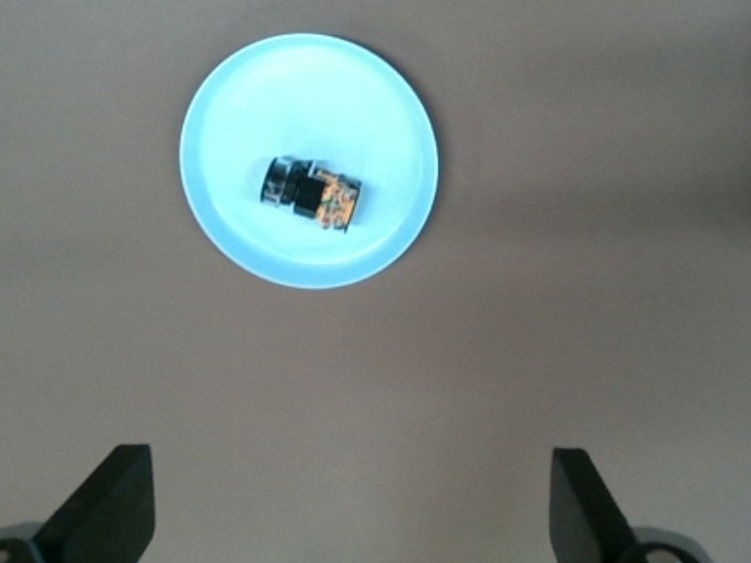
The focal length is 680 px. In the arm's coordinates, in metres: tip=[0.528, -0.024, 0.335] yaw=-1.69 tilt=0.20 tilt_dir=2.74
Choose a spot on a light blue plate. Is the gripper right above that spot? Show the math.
Light blue plate: at (306, 96)
Going straight down, the gripper lands at: (406, 184)
Gap right in the picture ≈ -0.069 m
Gap up in the picture ≈ 0.065 m
Picture right, in the arm's axes = (cos(yaw), sin(yaw)) = (cos(-1.69), sin(-1.69)) = (-0.119, -0.993)
Picture up, in the arm's axes = (-sin(yaw), cos(yaw)) = (0.993, -0.119)
Move = gap right × picture right + gap up × picture up = -0.069 × (-0.119, -0.993) + 0.065 × (0.993, -0.119) = (0.073, 0.061) m
New position = tip + move = (0.528, -0.024) + (0.073, 0.061) = (0.601, 0.037) m
Length of the move = √(0.073² + 0.061²) = 0.095 m
Lined up (within 0.02 m)? 0.095 ≥ 0.02, so no
